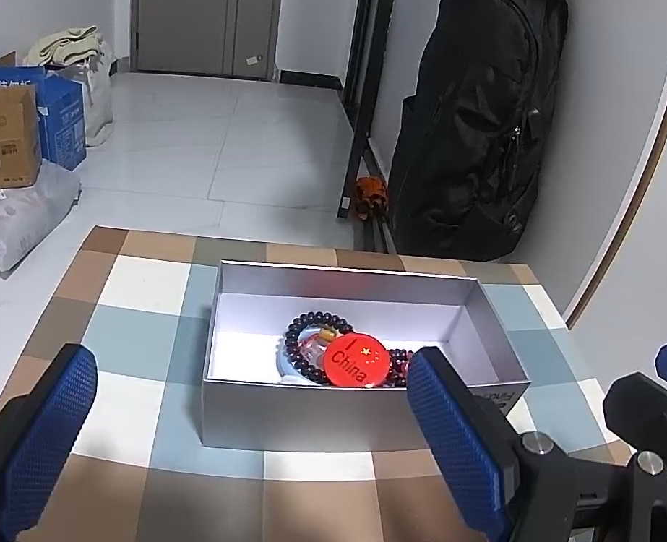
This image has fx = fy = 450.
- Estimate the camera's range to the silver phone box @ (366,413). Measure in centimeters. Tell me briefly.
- The silver phone box @ (366,413) sits about 22.3 centimeters away.
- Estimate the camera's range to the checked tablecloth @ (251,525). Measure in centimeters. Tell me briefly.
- The checked tablecloth @ (251,525) sits about 20.0 centimeters away.
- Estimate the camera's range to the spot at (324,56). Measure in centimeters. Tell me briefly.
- The spot at (324,56) sits about 232.1 centimeters away.
